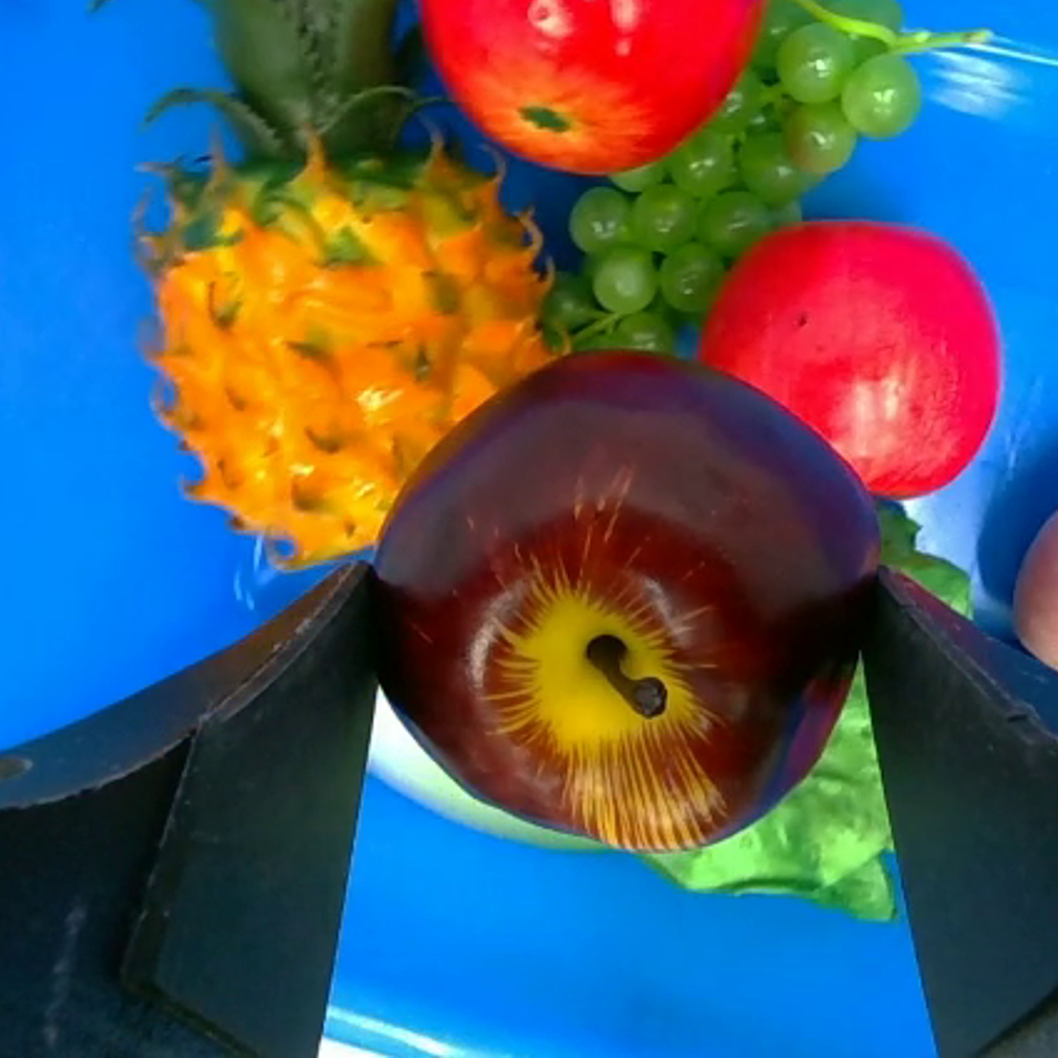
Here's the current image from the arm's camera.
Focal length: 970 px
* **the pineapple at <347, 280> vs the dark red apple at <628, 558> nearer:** The dark red apple
